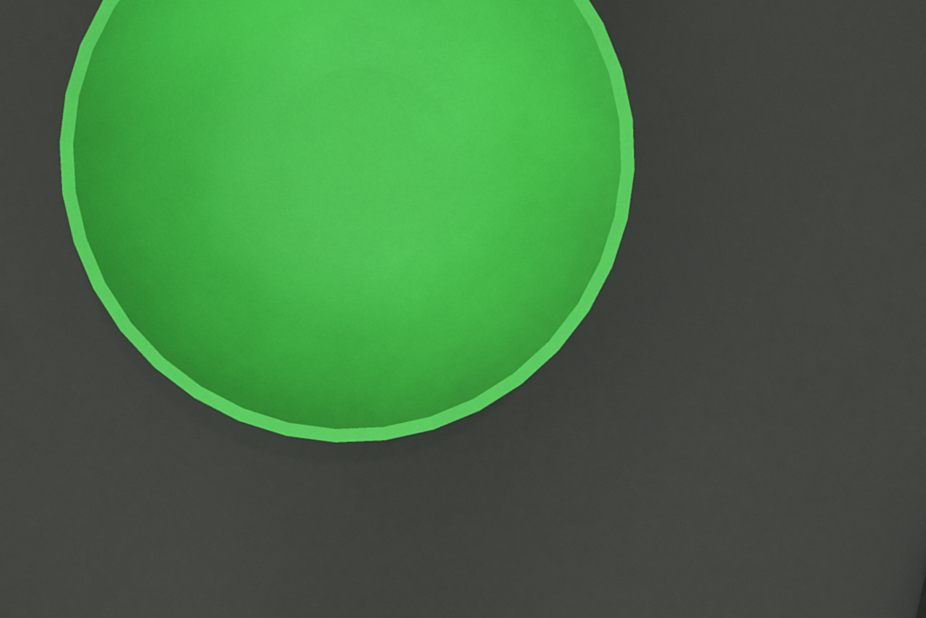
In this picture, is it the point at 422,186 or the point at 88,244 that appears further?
the point at 422,186

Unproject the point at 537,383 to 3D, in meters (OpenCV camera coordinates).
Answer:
(0.020, 0.020, 0.343)

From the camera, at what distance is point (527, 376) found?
0.974 ft

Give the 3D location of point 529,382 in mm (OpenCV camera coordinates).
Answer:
(18, 20, 343)

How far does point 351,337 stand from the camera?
331 millimetres

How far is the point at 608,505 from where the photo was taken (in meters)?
0.345

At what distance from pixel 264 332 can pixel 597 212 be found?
0.292ft

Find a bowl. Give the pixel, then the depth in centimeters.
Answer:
(347, 198), 33.7 centimeters

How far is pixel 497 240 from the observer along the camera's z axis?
13.09 inches

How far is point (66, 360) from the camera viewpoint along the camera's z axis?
0.343 m

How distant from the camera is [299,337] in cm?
32.8

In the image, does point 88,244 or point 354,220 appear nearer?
point 88,244

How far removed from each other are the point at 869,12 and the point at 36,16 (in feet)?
0.720

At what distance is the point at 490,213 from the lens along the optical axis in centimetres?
33.6

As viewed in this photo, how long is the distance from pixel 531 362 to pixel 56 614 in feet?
0.495

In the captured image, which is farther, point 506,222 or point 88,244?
point 506,222

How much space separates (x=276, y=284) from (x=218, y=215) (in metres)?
0.023

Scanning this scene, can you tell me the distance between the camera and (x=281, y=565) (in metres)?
0.345
